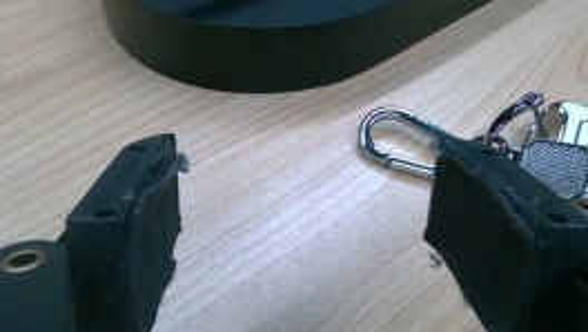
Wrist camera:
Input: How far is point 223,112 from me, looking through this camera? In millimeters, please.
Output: roughly 178 mm
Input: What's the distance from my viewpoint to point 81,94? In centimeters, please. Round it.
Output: roughly 18 cm
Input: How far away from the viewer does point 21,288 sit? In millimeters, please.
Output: roughly 59 mm
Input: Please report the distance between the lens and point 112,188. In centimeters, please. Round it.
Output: roughly 8 cm
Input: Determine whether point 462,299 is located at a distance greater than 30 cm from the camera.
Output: no
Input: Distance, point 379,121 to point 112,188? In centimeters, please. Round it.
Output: roughly 12 cm
